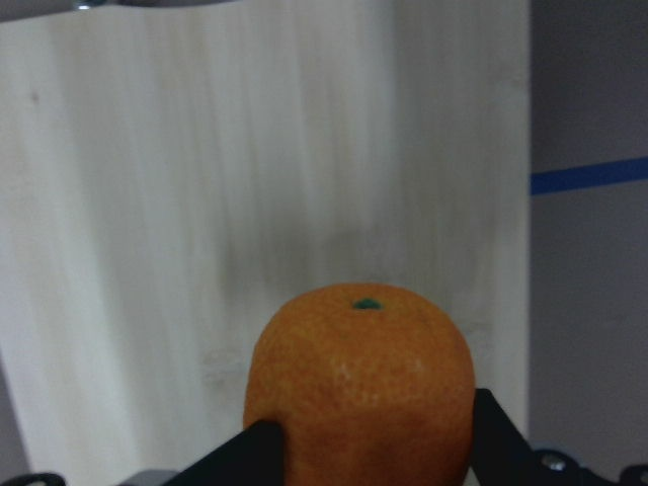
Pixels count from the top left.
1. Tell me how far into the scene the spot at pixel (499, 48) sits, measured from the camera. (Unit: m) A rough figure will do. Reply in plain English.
The depth is 0.20 m.
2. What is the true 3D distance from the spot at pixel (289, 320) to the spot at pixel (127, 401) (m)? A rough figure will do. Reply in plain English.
My estimate is 0.13 m.
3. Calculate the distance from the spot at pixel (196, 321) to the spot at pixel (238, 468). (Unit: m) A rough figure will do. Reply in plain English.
Around 0.11 m.
